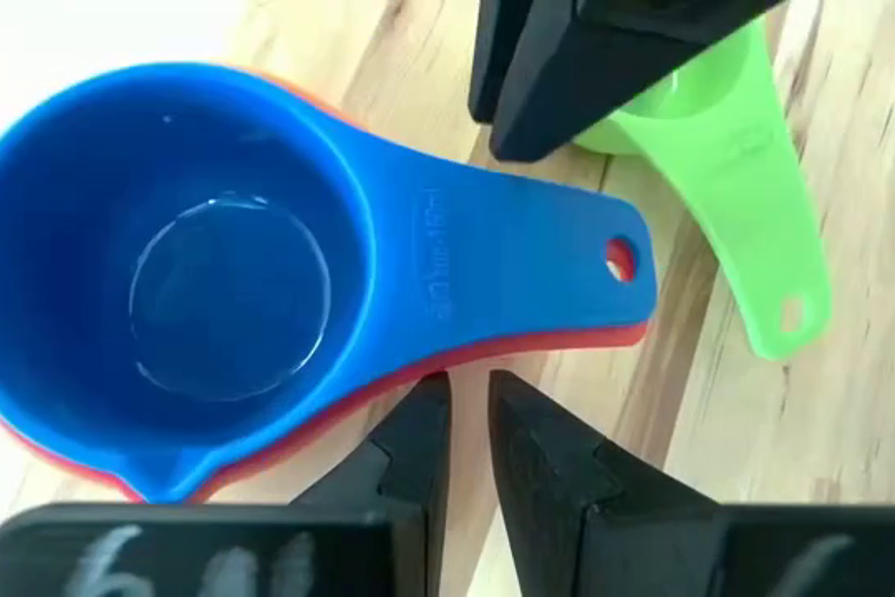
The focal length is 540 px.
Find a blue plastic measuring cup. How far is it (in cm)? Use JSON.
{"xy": [222, 274], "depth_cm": 13.3}
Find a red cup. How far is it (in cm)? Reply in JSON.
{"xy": [552, 340], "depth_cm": 10.9}
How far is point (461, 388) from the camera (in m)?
0.159
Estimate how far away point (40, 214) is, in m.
0.104
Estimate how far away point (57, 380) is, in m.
0.101
